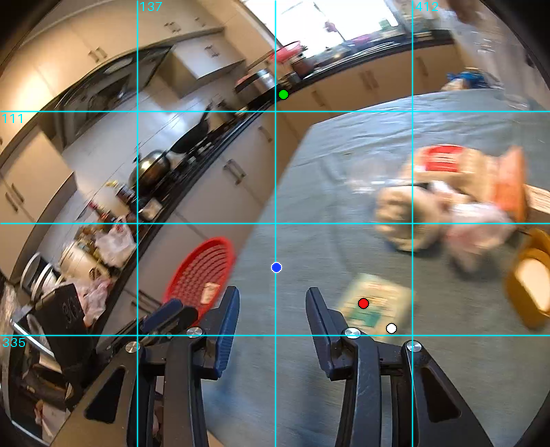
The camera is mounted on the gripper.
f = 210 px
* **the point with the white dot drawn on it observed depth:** 124 mm
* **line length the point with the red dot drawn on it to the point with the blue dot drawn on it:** 134 mm
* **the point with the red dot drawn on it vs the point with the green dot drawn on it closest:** the point with the red dot drawn on it
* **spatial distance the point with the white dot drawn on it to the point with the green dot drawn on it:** 1603 mm
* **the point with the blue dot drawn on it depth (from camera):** 267 mm
